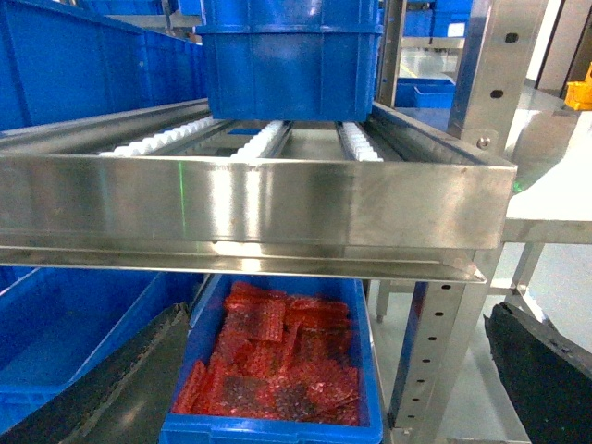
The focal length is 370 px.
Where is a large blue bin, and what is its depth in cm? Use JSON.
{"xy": [287, 59], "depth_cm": 69.5}
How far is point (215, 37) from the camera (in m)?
0.69
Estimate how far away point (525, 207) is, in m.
0.51
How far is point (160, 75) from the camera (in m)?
0.81
